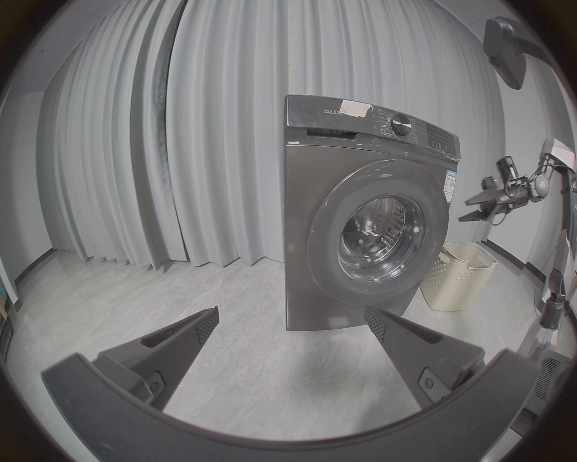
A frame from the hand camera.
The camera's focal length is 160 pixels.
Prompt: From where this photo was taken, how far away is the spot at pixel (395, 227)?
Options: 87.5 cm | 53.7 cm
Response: 53.7 cm

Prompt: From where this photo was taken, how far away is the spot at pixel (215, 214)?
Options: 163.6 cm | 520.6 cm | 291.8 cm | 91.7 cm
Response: 91.7 cm

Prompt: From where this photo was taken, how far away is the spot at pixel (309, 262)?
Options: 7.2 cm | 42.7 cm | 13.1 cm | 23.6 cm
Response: 42.7 cm

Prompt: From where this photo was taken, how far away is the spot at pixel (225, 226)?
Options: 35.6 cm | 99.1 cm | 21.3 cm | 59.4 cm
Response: 99.1 cm

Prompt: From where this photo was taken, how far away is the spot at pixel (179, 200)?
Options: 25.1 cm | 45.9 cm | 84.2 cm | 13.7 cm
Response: 84.2 cm

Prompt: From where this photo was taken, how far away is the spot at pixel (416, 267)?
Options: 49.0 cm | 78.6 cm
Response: 49.0 cm

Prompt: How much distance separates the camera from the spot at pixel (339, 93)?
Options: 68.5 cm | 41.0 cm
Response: 68.5 cm

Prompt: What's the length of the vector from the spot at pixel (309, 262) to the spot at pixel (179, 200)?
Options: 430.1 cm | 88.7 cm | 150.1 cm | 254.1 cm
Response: 88.7 cm

